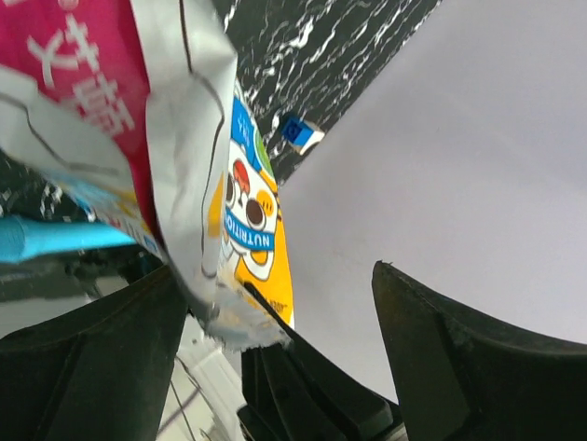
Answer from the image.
**Is the point at (270, 408) set back farther from the camera than the point at (77, 368)?**
Yep.

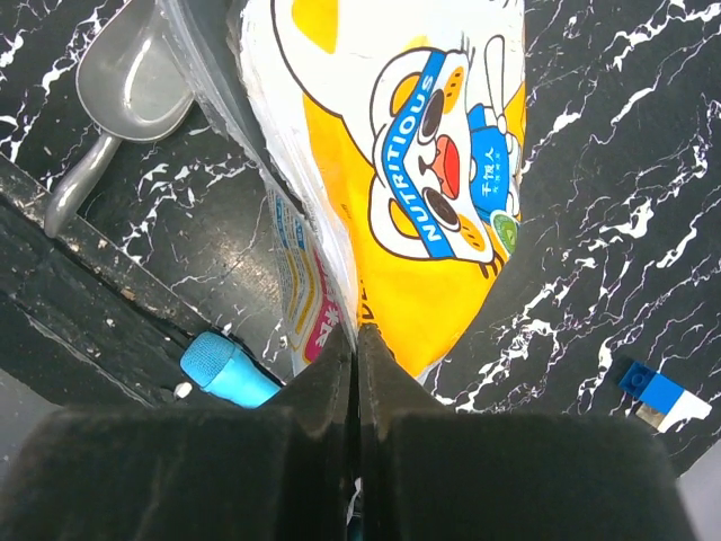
**Is the point at (514, 308) set back farther from the camera than the point at (106, 40)?**
Yep.

